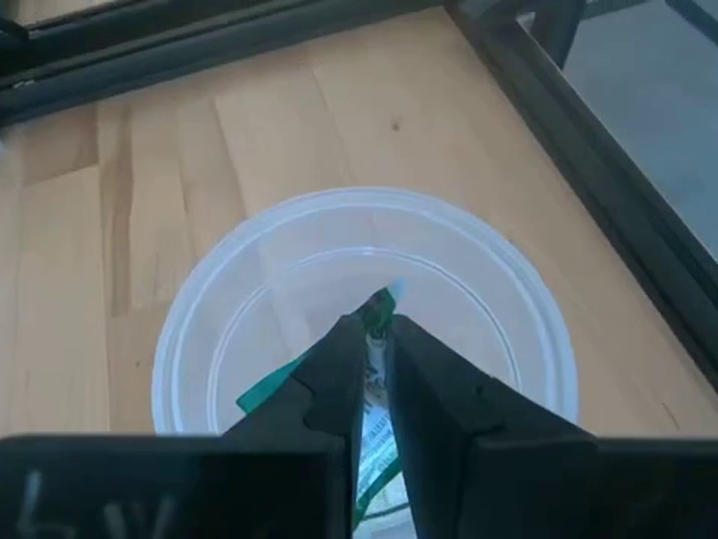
Prompt: From the camera's point of view, is the spot at pixel column 492, row 351 or the spot at pixel column 275, row 71 farther away? Reply in plain English.
Response: The more distant is the spot at pixel column 275, row 71.

Prompt: From the camera's point of view, is the spot at pixel column 654, row 247 or the spot at pixel column 474, row 226 farther away? Reply in plain English.
Response: The more distant is the spot at pixel column 654, row 247.

Prompt: From the camera's point of view, is the spot at pixel column 281, row 301 or the spot at pixel column 551, row 250 farther away? Reply in plain English.
Response: The more distant is the spot at pixel column 551, row 250.

Prompt: Estimate the distance from the camera to the spot at pixel column 121, row 325. Reply in plain English.
Response: Roughly 225 millimetres.

